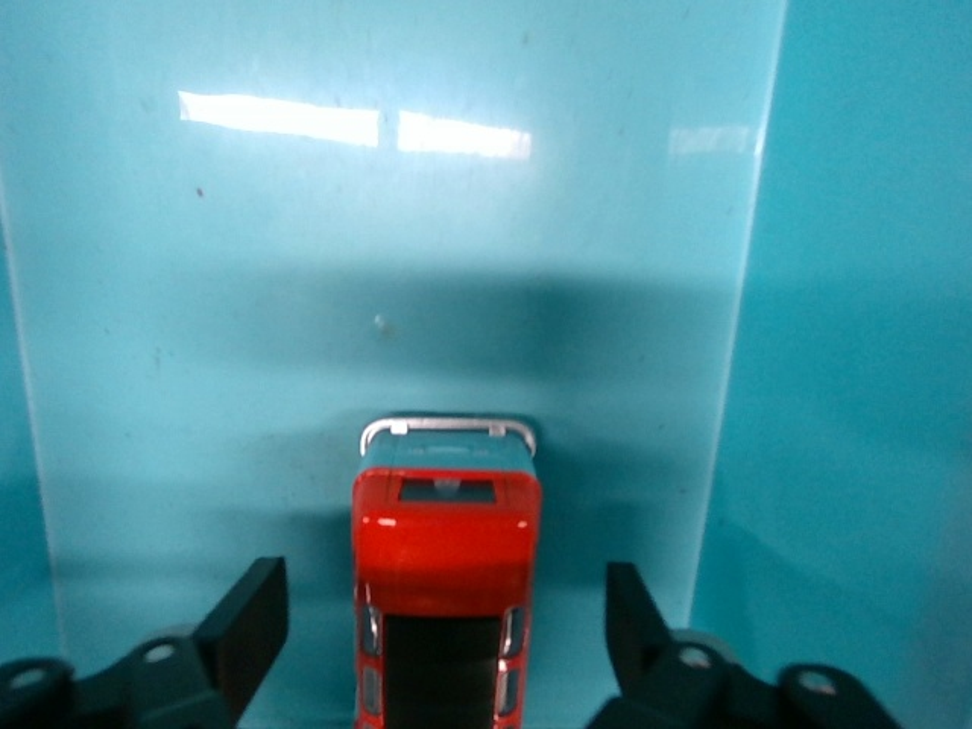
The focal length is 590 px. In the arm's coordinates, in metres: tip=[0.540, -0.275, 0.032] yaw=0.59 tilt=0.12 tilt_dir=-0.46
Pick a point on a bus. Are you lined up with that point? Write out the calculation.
Bus: at (445, 586)
Where the gripper would land: (450, 580)
Gap right in the picture ~ -0.001 m
Gap up in the picture ~ 0.015 m
Picture right, in the arm's axes = (cos(yaw), sin(yaw)) = (cos(0.59), sin(0.59)) = (0.831, 0.556)
Picture up, in the arm's axes = (-sin(yaw), cos(yaw)) = (-0.556, 0.831)
Move = gap right * picture right + gap up * picture up = -0.001 * (0.831, 0.556) + 0.015 * (-0.556, 0.831) = (-0.009, 0.012) m
Target = tip + move = (0.540, -0.275) + (-0.009, 0.012) = (0.531, -0.263) m
Distance to move = sqrt((-0.009)**2 + 0.012**2) = 0.015 m
Lined up (within 0.02 m)? 0.015 < 0.02, so yes
